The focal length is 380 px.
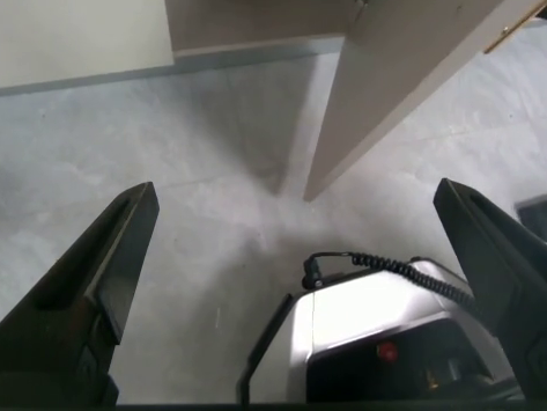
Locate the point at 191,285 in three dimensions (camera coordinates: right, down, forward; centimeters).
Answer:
(-16.4, 15.8, 74.7)

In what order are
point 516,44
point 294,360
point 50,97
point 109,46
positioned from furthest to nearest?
point 516,44
point 50,97
point 109,46
point 294,360

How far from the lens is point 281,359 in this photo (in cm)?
52.6

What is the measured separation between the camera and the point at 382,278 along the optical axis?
56.5 cm

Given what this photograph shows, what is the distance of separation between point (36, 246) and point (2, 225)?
0.248 feet

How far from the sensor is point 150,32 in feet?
2.064

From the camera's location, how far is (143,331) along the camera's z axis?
71.3 cm

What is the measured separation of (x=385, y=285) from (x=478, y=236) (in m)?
0.464

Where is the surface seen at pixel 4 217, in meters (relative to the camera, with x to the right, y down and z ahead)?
(-0.519, 0.022, 0.713)

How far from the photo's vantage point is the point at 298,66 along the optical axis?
908 millimetres

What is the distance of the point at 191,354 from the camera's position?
71.7cm

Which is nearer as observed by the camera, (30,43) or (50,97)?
(30,43)

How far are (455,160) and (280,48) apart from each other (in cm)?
50.3

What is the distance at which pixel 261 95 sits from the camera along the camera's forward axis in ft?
2.864

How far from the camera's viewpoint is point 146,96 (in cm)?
82.1

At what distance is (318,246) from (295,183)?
14.6 centimetres

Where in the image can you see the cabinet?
[355, 116]

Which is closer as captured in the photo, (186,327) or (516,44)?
(186,327)
